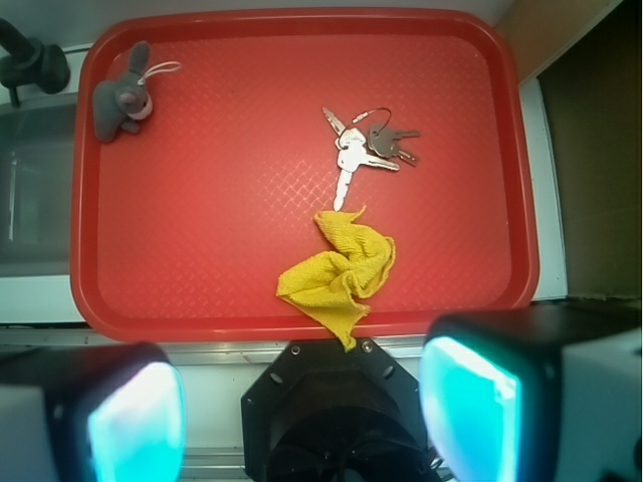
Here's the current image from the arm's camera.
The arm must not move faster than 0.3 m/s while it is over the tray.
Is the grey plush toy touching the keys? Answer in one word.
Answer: No
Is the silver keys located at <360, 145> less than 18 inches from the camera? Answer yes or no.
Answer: yes
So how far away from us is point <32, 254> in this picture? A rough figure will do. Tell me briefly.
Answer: Looks like 12 inches.
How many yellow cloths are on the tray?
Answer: One cloth
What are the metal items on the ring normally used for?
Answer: Opening locks
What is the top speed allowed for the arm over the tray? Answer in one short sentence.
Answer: The top speed allowed is 0.3 m/s.
